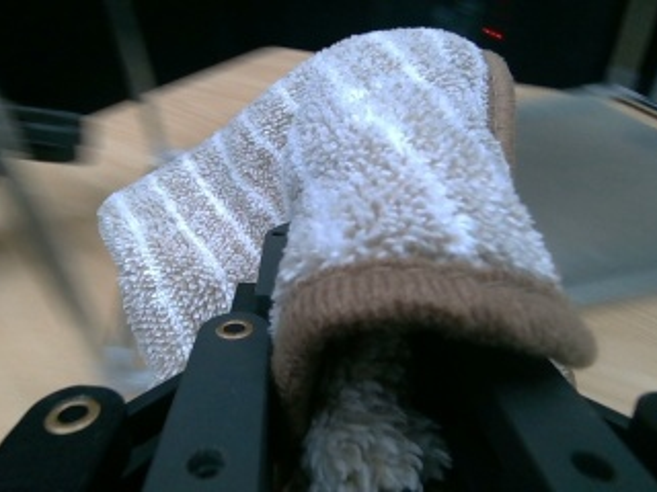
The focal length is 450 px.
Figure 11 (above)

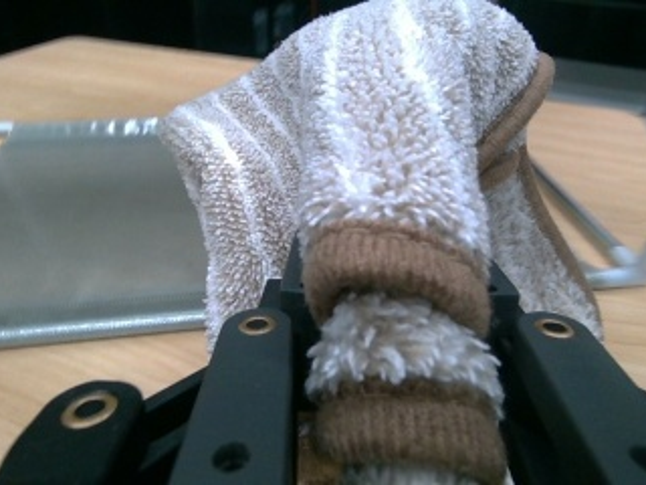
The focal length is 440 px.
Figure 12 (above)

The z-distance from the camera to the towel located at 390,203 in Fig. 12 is 0.07 meters.
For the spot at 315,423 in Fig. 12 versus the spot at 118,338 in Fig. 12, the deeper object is the spot at 118,338 in Fig. 12.
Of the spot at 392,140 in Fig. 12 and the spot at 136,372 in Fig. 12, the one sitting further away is the spot at 136,372 in Fig. 12.
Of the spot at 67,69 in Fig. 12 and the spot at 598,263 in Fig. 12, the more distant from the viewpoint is the spot at 67,69 in Fig. 12.
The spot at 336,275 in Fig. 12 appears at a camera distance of 0.07 meters.
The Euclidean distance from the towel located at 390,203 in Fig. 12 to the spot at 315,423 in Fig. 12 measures 0.04 meters.
